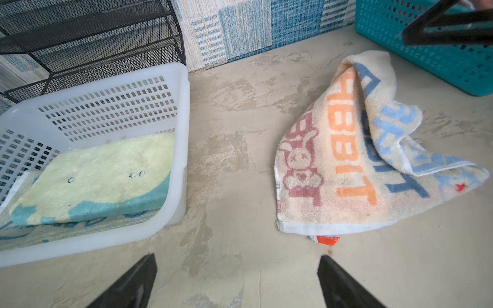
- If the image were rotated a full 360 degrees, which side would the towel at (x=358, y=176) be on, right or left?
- right
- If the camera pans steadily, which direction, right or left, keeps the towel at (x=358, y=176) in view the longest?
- right
